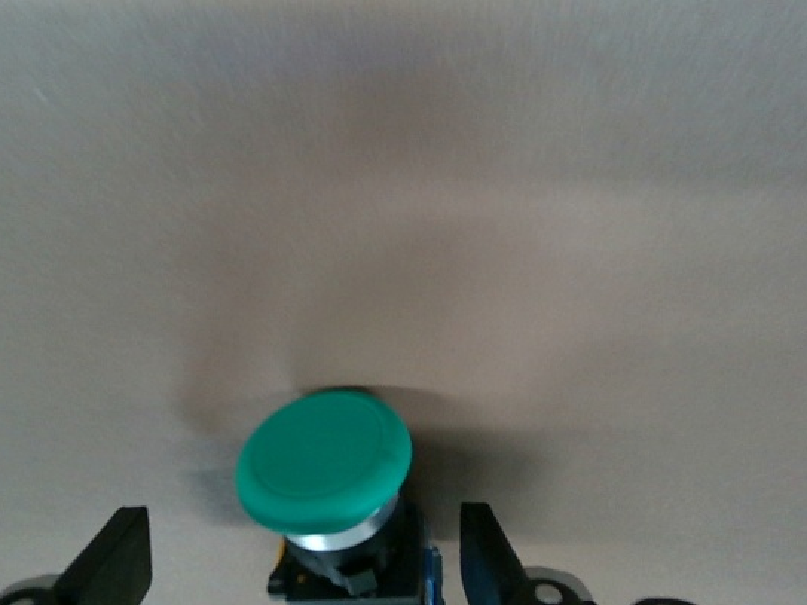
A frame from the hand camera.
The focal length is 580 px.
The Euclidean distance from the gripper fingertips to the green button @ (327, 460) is 0.055 m.
